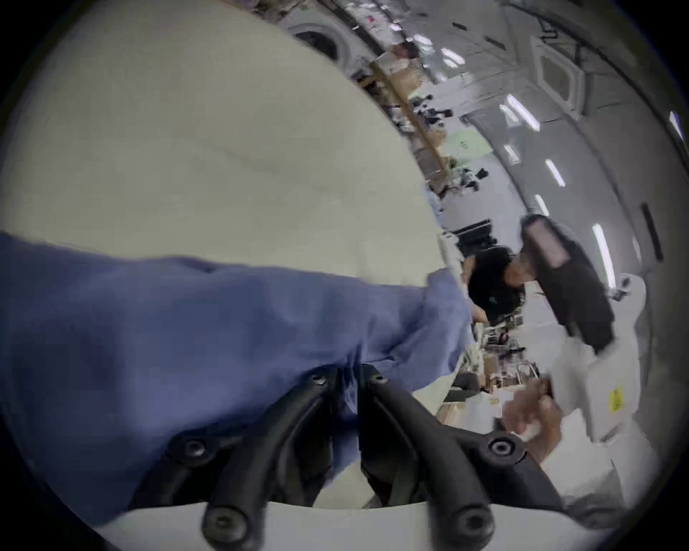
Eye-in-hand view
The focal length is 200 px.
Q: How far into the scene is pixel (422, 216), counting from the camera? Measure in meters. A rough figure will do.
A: From where the picture was taken, pixel (422, 216) is about 0.49 m away.
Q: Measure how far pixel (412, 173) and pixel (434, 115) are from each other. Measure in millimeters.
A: The distance from pixel (412, 173) to pixel (434, 115) is 3951 mm.
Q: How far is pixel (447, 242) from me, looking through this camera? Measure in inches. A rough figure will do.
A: Along the camera's viewing axis, pixel (447, 242) is 22 in out.
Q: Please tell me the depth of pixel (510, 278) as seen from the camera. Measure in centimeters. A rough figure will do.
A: The depth of pixel (510, 278) is 94 cm.
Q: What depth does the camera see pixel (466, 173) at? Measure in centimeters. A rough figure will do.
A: In this image, the depth of pixel (466, 173) is roughly 311 cm.
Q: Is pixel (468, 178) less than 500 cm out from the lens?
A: yes
